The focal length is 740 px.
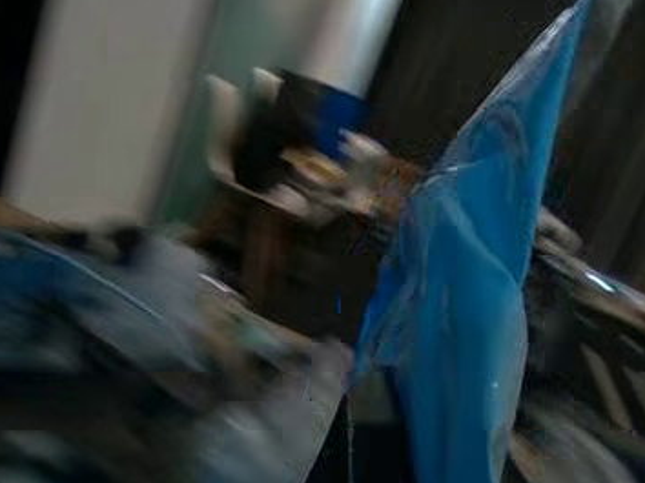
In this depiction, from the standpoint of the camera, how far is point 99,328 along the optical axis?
0.416 meters

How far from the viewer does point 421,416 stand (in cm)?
7.4

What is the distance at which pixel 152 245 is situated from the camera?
478mm

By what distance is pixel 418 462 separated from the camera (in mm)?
72

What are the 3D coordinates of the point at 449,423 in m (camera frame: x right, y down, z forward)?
(0.012, 0.018, 0.071)

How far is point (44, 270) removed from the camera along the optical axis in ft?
1.452

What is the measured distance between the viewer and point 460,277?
0.266 ft

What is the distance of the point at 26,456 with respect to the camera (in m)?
0.308

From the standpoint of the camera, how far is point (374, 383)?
0.280ft

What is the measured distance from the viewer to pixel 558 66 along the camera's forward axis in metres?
0.093
